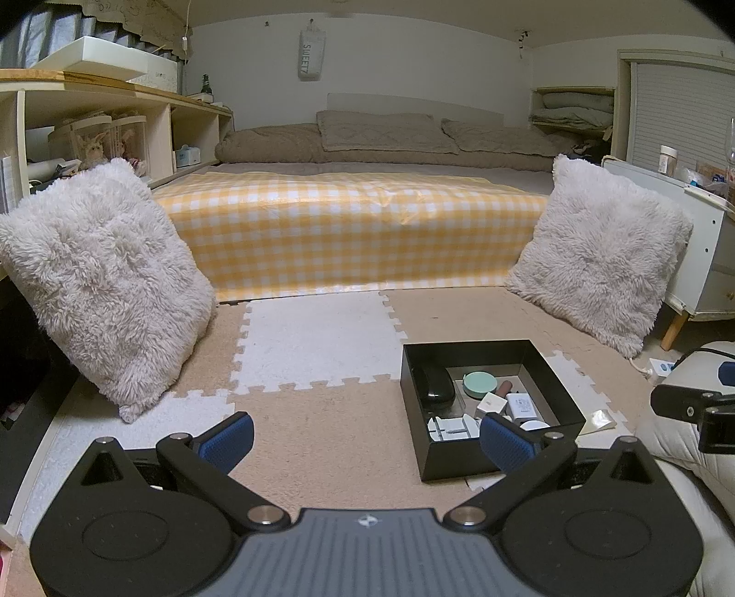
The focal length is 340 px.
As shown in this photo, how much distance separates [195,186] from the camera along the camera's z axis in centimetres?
65.4

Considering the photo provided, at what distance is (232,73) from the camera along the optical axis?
143.7cm

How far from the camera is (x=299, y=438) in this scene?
0.405 meters

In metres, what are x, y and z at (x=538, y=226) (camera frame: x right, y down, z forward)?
(0.399, -0.251, 0.694)

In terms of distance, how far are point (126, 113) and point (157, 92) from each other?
107 mm

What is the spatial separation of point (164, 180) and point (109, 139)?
23.4 cm

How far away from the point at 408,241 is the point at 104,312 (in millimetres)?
568

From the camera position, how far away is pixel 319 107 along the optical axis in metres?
1.666

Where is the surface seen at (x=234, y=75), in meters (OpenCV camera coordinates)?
(-0.759, -1.501, 1.447)

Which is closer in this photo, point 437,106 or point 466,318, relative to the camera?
point 466,318

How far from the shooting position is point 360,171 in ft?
4.851

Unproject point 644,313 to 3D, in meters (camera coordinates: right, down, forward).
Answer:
(0.571, -0.043, 0.530)

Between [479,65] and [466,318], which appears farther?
[479,65]

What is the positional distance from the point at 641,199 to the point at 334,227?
2.097 feet

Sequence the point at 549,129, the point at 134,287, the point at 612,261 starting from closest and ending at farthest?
the point at 134,287 → the point at 612,261 → the point at 549,129

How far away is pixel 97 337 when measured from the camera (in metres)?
0.342

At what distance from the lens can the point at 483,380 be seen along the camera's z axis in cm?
47.2

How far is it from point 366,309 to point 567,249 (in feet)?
1.467

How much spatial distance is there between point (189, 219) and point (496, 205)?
63.5 cm

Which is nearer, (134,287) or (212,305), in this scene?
(134,287)

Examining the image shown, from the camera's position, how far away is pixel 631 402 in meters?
0.441

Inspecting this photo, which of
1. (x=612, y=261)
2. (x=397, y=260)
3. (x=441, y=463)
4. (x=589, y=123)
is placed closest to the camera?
(x=441, y=463)

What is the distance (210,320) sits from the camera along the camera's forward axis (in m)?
0.638
